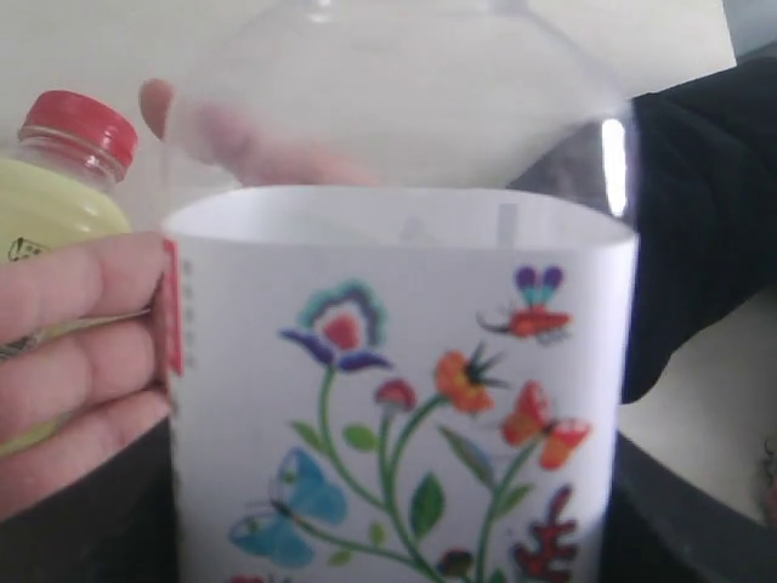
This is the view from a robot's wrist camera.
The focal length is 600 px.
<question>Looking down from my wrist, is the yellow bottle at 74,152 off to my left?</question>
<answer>yes</answer>
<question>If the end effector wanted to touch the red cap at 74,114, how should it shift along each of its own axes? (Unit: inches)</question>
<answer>4.8 in left, 1.7 in up and 5.5 in forward</answer>
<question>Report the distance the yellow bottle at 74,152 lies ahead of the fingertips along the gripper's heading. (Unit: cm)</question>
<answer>13.1 cm</answer>
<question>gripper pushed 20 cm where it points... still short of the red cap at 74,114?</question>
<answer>no</answer>
